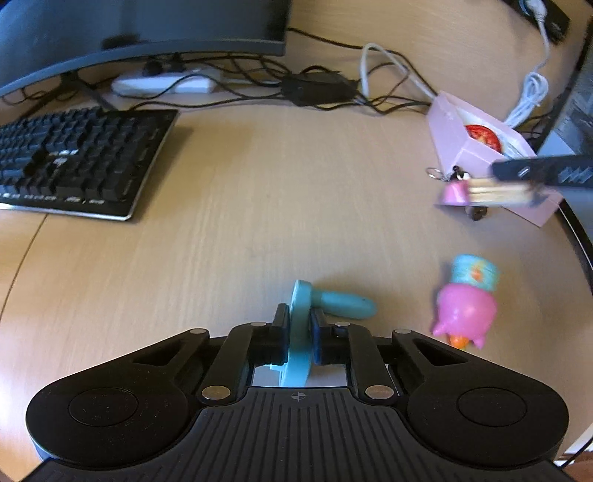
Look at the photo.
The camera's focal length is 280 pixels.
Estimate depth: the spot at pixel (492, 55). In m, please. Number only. 0.325
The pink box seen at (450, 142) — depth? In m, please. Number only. 0.317
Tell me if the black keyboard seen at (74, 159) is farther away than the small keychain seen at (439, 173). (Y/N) N
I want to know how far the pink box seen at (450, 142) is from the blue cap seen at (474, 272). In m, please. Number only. 0.215
